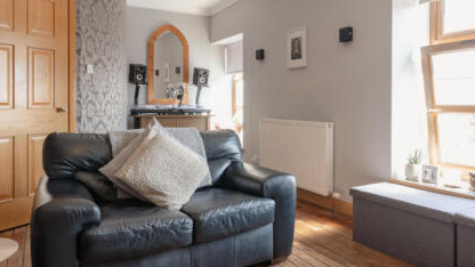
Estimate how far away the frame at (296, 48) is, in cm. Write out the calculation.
Opposite edges: (296, 29), (297, 68)
Actual size ~ 40.6 cm
Size in the image = sqrt((297 - 296)**2 + (68 - 29)**2) = 39 px
Focal length ~ 350 px
Depth = focal length * actual size / size in the image = 350 * 40.6 / 39 = 364.4 cm
